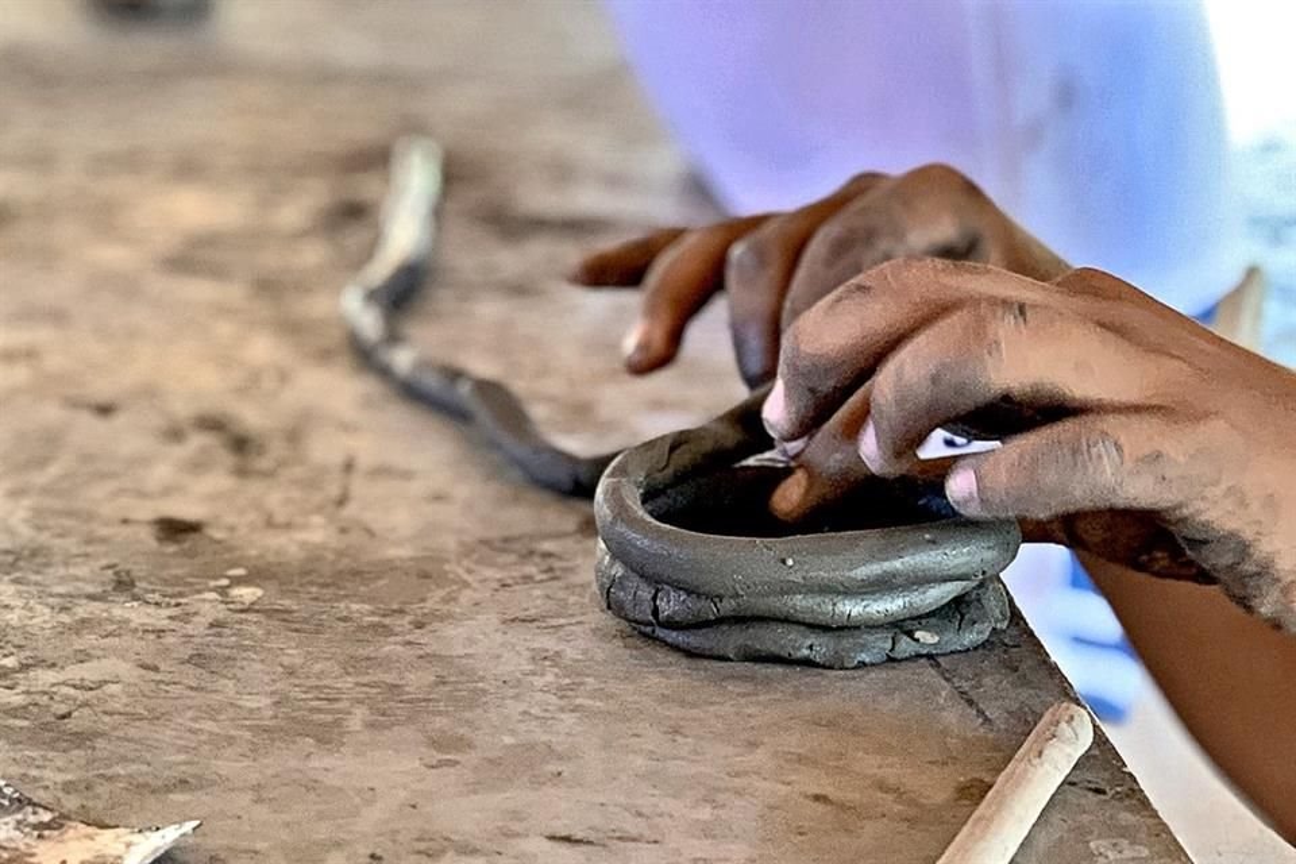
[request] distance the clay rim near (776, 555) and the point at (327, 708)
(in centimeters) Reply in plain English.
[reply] Best guess: 12.6 cm.
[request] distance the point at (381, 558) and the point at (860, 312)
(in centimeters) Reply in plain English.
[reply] Best guess: 19.5 cm.
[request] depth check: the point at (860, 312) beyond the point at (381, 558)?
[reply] No.
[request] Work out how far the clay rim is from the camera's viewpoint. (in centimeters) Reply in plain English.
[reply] Somewhere near 65.1 cm.
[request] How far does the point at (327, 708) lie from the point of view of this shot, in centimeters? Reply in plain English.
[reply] 65.3 cm.
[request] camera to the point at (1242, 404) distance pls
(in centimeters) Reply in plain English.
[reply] The camera is 61.9 cm from the point at (1242, 404).
